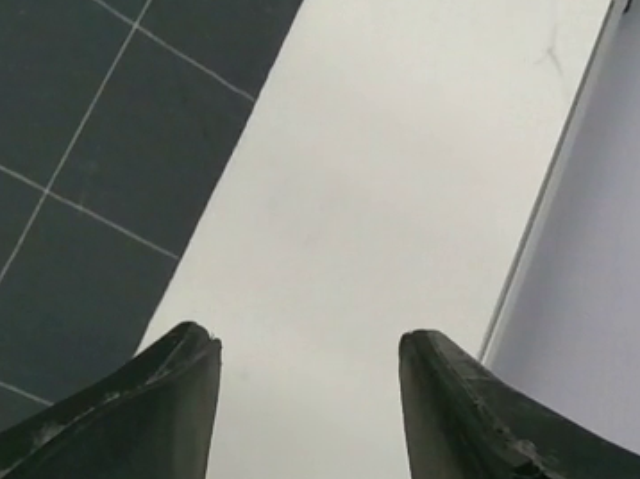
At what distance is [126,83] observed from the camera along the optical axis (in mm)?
362

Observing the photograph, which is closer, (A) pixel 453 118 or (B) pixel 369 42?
(B) pixel 369 42

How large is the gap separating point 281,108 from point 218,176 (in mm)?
55

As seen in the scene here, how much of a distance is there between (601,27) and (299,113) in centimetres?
27.1

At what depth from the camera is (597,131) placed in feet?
1.716

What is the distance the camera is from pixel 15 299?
337 mm

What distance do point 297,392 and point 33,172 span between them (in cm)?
18.8

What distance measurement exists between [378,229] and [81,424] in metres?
0.354

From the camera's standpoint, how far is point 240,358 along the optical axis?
392 millimetres

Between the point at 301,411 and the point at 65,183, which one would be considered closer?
the point at 65,183

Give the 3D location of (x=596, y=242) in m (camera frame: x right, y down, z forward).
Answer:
(0.191, 0.002, 0.484)

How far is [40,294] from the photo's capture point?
342 mm

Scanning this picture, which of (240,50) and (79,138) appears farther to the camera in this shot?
(240,50)

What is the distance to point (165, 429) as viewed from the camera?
0.323 ft

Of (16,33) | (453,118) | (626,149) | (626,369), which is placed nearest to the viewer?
(16,33)

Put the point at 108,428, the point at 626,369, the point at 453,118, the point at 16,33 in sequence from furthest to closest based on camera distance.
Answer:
1. the point at 453,118
2. the point at 626,369
3. the point at 16,33
4. the point at 108,428

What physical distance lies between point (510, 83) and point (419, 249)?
0.136 m

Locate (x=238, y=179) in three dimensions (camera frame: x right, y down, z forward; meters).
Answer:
(-0.045, -0.033, 0.390)

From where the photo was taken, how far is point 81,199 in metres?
0.351

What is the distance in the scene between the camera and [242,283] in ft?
1.287

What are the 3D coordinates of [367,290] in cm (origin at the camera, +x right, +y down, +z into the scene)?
(2.9, 3.1, 43.0)

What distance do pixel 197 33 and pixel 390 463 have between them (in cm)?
28.2

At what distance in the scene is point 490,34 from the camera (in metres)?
0.472
